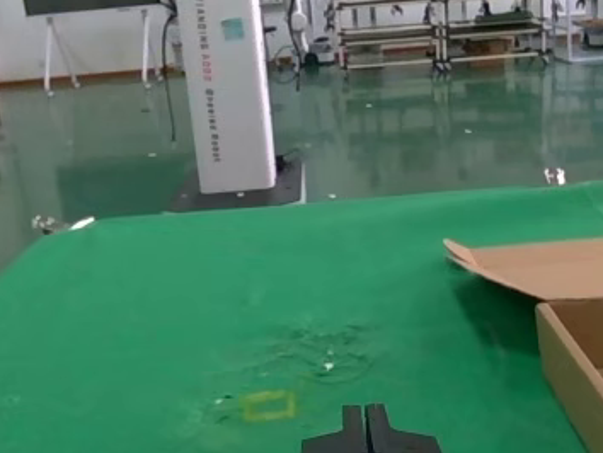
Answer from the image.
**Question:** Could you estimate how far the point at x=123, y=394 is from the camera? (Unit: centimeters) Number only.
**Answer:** 54.6

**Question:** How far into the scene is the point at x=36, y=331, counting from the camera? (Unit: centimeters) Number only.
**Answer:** 65.0

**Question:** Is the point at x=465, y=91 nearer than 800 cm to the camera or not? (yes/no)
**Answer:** yes

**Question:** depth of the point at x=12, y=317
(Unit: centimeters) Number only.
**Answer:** 67.9

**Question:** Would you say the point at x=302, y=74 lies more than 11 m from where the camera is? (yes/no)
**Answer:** no

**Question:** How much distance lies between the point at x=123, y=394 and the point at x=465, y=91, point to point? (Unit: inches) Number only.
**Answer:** 182.9

